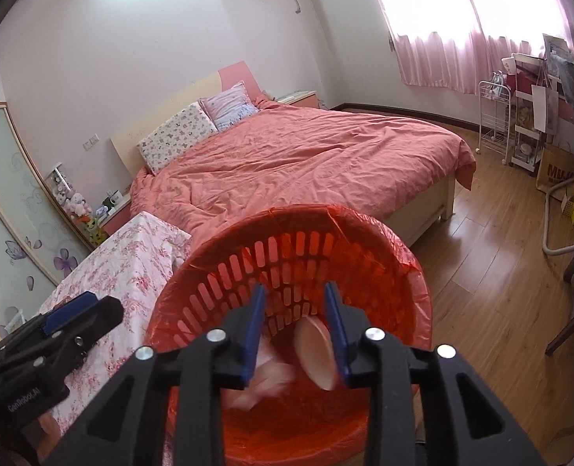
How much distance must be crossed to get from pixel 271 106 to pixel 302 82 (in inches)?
34.69

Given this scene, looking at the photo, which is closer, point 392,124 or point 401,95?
point 392,124

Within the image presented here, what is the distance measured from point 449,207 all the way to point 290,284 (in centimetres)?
105.2

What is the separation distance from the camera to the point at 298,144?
1115mm

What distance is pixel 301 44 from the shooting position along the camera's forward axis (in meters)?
2.17

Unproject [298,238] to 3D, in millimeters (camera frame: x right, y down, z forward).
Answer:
(15, 6, 304)

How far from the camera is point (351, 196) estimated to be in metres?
0.65

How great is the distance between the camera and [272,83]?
7.393ft

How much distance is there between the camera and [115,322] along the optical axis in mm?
110

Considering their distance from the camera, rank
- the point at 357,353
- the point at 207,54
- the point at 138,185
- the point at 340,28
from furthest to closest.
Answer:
the point at 340,28, the point at 207,54, the point at 138,185, the point at 357,353

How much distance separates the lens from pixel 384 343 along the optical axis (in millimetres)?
72

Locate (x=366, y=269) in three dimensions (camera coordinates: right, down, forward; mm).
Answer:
(87, 40, 253)

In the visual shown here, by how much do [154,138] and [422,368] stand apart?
7.295 ft

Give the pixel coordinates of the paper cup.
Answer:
[316,349]

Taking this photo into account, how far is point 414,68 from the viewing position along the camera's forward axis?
5.267ft

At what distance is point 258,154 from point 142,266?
994 millimetres

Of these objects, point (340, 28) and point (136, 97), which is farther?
point (340, 28)

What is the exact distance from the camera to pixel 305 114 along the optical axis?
4.873 ft
